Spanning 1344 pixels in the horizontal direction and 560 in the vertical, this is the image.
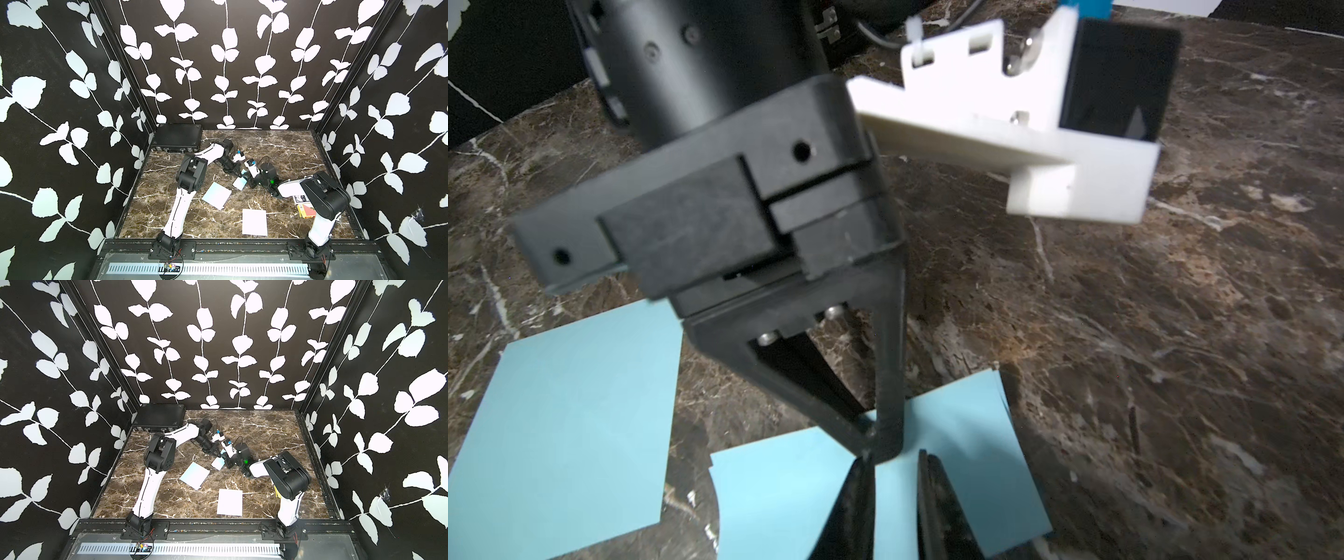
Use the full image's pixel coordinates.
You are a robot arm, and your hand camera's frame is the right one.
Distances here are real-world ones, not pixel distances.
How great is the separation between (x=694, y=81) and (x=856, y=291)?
56 mm

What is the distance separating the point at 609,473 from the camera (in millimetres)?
146

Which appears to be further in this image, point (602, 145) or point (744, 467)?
point (602, 145)

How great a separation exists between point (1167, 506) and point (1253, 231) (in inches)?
5.38

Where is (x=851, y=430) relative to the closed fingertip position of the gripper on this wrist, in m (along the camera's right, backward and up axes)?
(-0.015, -0.013, 0.005)

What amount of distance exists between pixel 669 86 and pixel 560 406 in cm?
19.2

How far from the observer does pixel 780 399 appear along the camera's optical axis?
0.326 ft

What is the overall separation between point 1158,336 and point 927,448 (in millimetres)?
111

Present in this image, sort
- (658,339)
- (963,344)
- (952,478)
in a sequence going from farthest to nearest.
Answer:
1. (658,339)
2. (963,344)
3. (952,478)

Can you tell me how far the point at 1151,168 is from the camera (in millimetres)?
82

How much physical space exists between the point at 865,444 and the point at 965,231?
4.80 inches

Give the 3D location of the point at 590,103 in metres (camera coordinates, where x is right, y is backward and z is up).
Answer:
(-0.348, -0.361, 0.198)

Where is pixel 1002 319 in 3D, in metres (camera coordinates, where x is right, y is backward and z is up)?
(0.055, -0.154, -0.014)

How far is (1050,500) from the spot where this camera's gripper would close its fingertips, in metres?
0.07

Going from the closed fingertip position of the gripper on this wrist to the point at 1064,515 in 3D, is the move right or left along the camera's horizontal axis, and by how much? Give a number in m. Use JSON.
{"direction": "right", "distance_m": 0.062}

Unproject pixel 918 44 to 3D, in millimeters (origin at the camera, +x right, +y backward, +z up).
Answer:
(8, -94, 69)

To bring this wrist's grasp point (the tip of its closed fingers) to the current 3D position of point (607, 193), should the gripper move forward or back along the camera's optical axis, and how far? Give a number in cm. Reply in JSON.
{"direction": "back", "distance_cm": 3.9}

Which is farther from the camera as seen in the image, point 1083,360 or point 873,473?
point 1083,360

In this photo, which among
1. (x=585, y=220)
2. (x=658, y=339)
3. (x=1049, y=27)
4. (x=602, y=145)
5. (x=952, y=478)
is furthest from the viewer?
(x=602, y=145)

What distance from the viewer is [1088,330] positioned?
0.474 feet

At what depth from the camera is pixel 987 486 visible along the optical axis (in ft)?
0.39

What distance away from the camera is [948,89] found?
0.09m

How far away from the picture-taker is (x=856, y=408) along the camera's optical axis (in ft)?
0.39

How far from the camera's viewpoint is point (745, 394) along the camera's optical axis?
0.15 m

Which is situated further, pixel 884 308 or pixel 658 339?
pixel 658 339

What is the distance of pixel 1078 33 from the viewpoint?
0.259 feet
